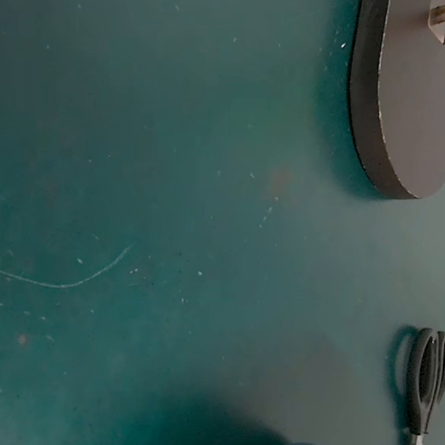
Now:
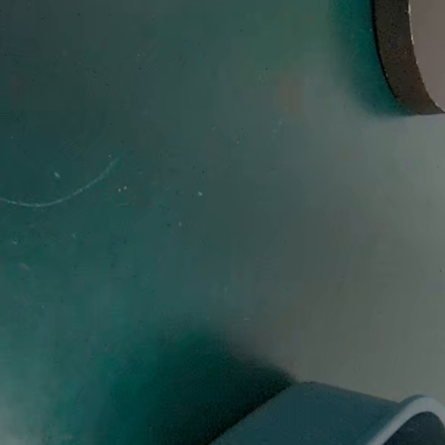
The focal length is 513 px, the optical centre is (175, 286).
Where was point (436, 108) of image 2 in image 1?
[409, 195]
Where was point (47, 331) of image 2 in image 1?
[67, 394]
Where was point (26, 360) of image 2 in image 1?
[48, 420]
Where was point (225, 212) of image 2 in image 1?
[222, 289]
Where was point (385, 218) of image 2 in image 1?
[368, 291]
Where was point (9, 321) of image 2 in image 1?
[36, 386]
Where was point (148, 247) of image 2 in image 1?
[155, 320]
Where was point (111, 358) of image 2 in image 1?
[121, 419]
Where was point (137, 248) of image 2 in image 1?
[145, 321]
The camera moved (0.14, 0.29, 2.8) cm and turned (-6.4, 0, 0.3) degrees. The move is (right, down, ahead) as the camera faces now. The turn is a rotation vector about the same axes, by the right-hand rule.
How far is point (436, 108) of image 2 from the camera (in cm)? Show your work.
Same point in image 1: (409, 195)
Lens distortion: small, but non-square pixels can throw off triangulation
Estimated depth ≈ 27.7 cm
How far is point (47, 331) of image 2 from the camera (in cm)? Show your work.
Same point in image 1: (67, 394)
Lens distortion: small, but non-square pixels can throw off triangulation
Estimated depth ≈ 16.6 cm
